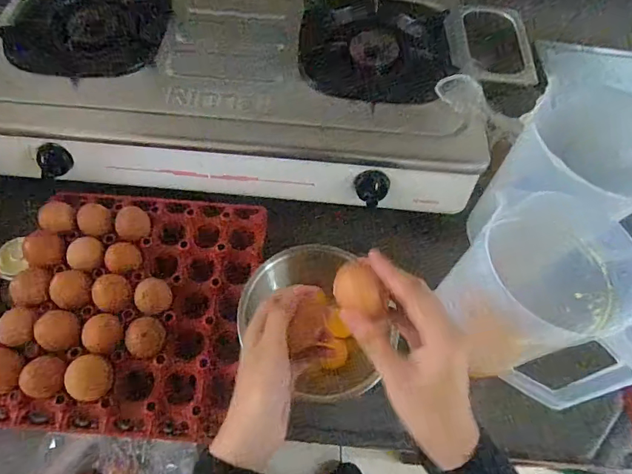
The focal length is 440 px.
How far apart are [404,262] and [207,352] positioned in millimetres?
266

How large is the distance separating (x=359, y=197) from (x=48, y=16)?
0.52 metres

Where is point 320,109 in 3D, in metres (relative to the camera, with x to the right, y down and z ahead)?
(0.004, -0.171, 0.587)

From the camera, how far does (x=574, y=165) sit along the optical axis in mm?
872

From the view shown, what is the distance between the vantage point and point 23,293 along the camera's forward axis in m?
0.48

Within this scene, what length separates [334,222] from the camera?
583 millimetres

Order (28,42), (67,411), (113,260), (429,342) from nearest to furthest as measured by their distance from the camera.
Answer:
(429,342)
(67,411)
(113,260)
(28,42)

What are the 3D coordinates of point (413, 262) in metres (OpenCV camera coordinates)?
(0.122, 0.032, 0.577)

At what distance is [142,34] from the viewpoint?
2.014 feet

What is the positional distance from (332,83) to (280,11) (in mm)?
160

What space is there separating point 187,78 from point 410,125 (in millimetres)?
307

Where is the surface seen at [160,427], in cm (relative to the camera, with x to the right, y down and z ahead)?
(-16.4, 20.0, 46.1)

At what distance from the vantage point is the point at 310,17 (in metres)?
0.65

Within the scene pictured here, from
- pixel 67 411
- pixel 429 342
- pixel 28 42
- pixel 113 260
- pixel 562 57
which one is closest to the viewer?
pixel 429 342

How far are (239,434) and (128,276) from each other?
261 millimetres

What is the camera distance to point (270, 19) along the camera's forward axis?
0.65 metres

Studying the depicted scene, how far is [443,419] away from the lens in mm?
336

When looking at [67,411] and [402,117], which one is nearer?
[67,411]

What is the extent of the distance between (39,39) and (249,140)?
0.34 meters

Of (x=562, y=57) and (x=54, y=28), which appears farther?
(x=562, y=57)

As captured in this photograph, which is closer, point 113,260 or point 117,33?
point 113,260

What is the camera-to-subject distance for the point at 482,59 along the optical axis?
0.73 metres

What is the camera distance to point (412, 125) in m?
0.58
